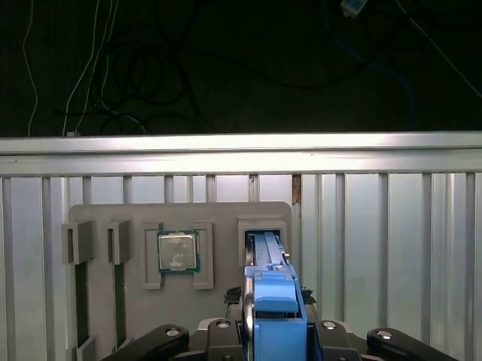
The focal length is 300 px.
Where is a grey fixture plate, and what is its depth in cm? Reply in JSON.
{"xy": [219, 218], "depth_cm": 26.9}
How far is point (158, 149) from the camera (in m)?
0.277
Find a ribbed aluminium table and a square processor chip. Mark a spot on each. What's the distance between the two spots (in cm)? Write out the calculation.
Ribbed aluminium table: pixel (376, 226), depth: about 27.4 cm
Square processor chip: pixel (178, 251), depth: about 25.9 cm
Offset in the image plane: about 18.1 cm
Depth offset = 27.4 - 25.9 = 1.5 cm
Total distance = sqrt(offset in the image plane^2 + depth offset^2) = sqrt(18.1^2 + 1.5^2) = 18.2 cm
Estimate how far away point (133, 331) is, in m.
0.276
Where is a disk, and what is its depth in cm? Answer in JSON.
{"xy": [273, 299], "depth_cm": 12.1}
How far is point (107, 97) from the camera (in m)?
1.143
